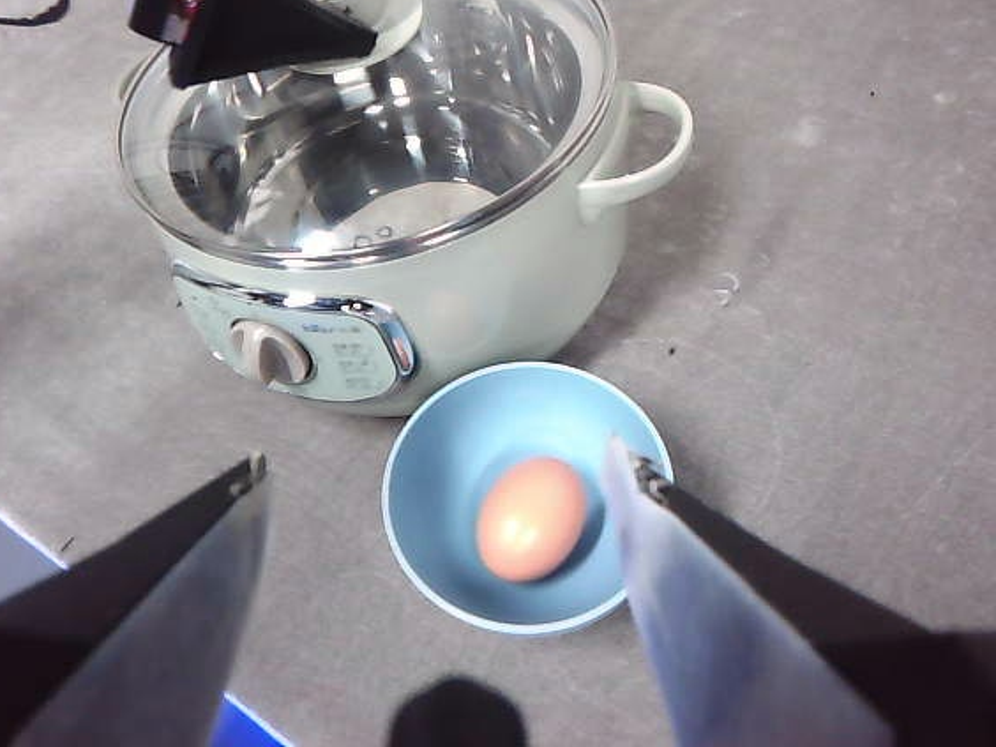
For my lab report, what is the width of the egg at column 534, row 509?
It's about 4.2 centimeters across.
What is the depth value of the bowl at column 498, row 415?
37.9 centimeters from the camera.
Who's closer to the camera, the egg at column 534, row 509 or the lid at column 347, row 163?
That would be the egg.
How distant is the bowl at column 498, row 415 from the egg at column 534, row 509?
approx 5.4 centimeters
